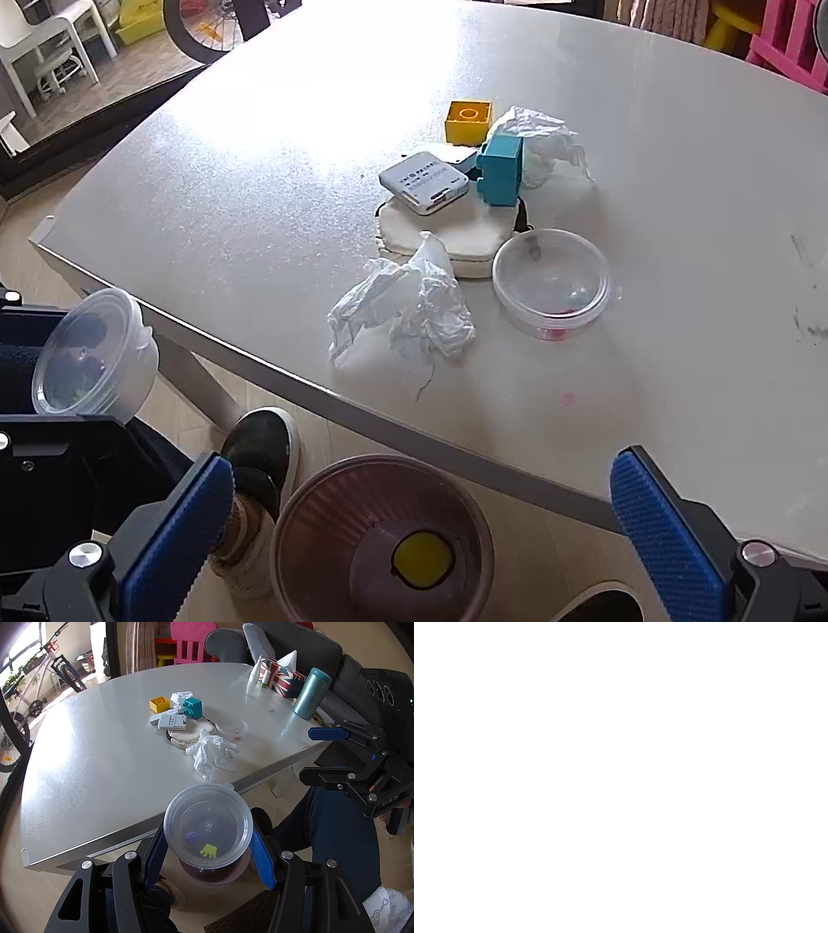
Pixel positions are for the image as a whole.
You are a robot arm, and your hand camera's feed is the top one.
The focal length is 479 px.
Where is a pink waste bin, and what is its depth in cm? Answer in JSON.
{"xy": [381, 560], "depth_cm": 56.5}
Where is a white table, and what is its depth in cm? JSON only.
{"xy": [691, 302], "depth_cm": 23.9}
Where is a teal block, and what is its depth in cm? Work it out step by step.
Pixel: (500, 171)
Edge pixels: (474, 168), (522, 169)
Size in pixels = √((522 - 474)² + (169 - 168)²) = 48 px
Real size ≈ 2.7 cm
Distance from the camera = focal length × real size / size in pixels = 479 × 2.7 / 48 = 26.9 cm
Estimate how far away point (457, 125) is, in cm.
31.5
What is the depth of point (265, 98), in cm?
41.8
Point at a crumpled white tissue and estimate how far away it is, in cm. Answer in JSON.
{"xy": [403, 305], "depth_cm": 22.8}
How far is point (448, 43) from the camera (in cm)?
44.6
